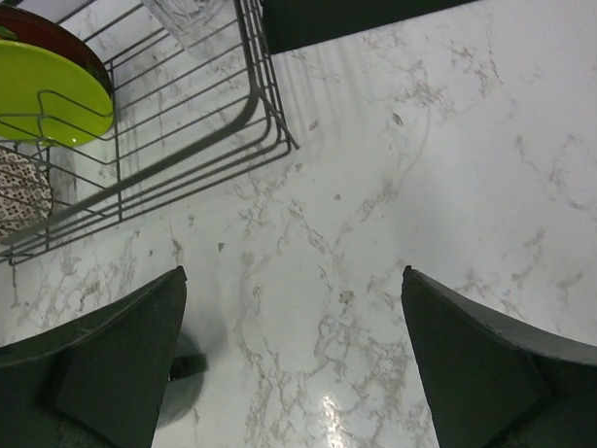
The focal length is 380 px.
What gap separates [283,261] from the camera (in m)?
0.33

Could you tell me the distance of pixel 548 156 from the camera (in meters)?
0.27

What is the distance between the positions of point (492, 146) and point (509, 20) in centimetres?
10.5

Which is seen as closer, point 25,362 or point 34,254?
point 25,362

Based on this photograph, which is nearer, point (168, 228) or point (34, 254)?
point (168, 228)

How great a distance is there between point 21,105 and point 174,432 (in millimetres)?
355

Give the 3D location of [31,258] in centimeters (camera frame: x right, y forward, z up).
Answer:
(-32.3, 45.3, -4.1)

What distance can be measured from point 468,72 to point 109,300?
0.40 metres

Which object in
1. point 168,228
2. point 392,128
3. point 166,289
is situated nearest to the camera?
point 166,289

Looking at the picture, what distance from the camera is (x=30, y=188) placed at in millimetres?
428

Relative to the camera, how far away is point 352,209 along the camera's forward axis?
0.31 meters

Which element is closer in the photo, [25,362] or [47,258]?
[25,362]

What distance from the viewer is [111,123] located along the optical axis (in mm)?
441

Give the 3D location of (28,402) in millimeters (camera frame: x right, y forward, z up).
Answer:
(-45, 62, -30)

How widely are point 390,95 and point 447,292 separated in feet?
0.80

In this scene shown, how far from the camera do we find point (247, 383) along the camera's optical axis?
0.32 metres

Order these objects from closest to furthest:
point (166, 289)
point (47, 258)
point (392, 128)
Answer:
1. point (166, 289)
2. point (392, 128)
3. point (47, 258)

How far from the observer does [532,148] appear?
0.887ft

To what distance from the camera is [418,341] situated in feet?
0.42

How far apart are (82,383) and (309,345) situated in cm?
24.1

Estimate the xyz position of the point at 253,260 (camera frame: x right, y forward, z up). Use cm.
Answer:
(-4.0, 33.8, -3.3)

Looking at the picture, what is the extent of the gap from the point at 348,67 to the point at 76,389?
33.1cm

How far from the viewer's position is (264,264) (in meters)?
0.33
